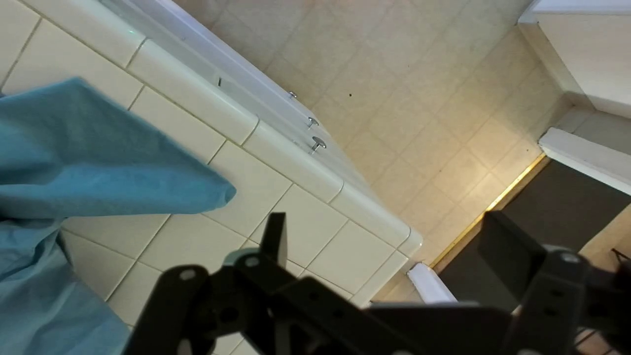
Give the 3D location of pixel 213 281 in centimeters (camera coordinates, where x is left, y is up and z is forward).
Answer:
(3.2, -3.2, 11.2)

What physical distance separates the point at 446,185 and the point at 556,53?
67.0cm

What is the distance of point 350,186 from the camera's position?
0.543 m

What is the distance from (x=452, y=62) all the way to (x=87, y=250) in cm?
138.2

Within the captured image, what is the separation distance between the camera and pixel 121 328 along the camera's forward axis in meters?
0.415

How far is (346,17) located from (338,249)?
991 millimetres

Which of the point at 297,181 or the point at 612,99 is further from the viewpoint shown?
the point at 612,99

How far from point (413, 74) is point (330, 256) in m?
1.057

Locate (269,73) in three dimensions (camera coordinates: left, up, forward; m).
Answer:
(0.174, 0.385, 1.302)

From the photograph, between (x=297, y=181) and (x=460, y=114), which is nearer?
(x=297, y=181)

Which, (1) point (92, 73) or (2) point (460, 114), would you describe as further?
(2) point (460, 114)

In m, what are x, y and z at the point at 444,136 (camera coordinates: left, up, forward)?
(-0.545, 0.187, 1.549)

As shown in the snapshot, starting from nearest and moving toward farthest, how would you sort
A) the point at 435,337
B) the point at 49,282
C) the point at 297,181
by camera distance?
the point at 435,337, the point at 49,282, the point at 297,181

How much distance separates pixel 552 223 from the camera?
1.584 metres

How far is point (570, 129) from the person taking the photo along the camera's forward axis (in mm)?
1593

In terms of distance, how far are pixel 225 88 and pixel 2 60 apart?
231 millimetres

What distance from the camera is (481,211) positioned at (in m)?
1.760

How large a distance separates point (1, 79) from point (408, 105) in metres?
1.302

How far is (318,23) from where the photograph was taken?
1.271 m

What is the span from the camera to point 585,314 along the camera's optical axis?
110 millimetres

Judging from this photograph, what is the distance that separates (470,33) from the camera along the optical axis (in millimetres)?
1392

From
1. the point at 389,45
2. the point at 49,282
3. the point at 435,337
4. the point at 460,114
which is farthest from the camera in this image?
the point at 460,114

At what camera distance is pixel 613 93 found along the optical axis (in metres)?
1.387
